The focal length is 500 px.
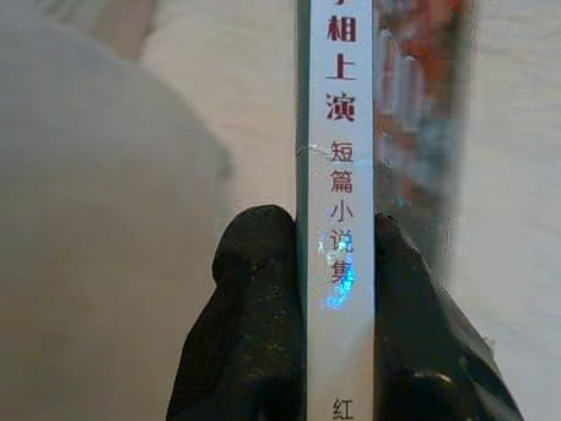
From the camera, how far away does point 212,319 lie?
69 mm

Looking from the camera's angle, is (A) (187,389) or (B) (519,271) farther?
(B) (519,271)

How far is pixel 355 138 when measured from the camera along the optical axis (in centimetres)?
7.6

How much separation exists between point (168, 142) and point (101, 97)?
52mm

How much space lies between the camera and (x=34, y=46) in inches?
12.14

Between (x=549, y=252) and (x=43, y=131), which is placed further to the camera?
(x=549, y=252)

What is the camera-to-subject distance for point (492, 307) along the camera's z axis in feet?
1.083

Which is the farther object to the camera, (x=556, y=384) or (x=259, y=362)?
(x=556, y=384)

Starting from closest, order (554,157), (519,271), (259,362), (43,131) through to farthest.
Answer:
(259,362)
(43,131)
(519,271)
(554,157)

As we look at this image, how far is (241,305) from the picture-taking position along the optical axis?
68 millimetres

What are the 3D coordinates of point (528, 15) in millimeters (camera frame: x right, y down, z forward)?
(325, -256, 650)

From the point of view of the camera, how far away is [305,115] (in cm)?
7.7

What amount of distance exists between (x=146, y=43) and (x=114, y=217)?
588 mm

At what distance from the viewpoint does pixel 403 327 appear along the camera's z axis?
6.4 cm

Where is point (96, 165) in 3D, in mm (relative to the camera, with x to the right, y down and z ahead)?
(-98, -24, 264)

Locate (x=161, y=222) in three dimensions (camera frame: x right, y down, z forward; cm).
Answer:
(-6.5, 0.7, 27.4)

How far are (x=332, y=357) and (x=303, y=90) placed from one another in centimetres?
4.0

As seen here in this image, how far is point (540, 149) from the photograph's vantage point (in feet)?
1.471

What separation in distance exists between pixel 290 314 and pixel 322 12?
0.047 meters

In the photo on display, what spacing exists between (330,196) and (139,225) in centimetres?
20.1

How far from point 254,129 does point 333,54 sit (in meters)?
0.456

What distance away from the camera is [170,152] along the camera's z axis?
33.0cm

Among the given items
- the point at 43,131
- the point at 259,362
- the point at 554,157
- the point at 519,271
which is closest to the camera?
the point at 259,362
